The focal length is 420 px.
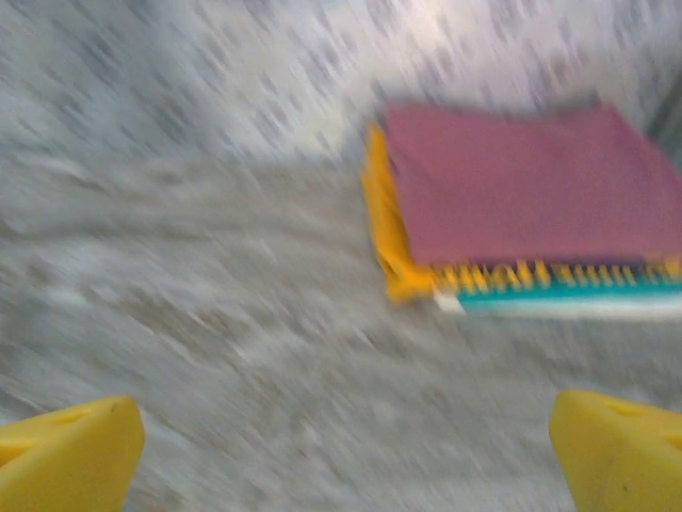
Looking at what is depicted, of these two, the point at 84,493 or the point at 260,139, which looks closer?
the point at 84,493

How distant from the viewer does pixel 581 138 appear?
0.382m

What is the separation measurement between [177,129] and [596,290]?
0.455 m

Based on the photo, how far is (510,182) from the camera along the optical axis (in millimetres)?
348

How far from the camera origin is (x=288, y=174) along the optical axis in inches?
18.18

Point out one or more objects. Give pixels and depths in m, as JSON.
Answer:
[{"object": "yellow t-shirt", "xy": [384, 235], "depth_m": 0.347}, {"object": "maroon t-shirt", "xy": [521, 181], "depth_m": 0.348}, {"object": "teal t-shirt", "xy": [565, 302], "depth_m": 0.324}]

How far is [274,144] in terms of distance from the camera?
490 mm

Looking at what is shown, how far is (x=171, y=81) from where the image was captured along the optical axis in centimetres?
44.1

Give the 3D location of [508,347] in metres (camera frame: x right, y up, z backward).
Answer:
(0.125, -0.068, -0.311)

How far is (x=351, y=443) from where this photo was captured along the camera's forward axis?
0.849 ft

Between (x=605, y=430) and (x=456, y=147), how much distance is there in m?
0.335

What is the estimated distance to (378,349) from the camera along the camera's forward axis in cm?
30.7

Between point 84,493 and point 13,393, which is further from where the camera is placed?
point 13,393

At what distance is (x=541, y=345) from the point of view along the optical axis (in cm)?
31.3

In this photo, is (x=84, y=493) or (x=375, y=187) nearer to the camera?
(x=84, y=493)

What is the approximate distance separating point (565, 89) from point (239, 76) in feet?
1.126

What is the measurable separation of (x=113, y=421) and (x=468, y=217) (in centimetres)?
28.8

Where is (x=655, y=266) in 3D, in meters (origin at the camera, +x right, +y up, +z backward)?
(0.238, -0.007, -0.312)
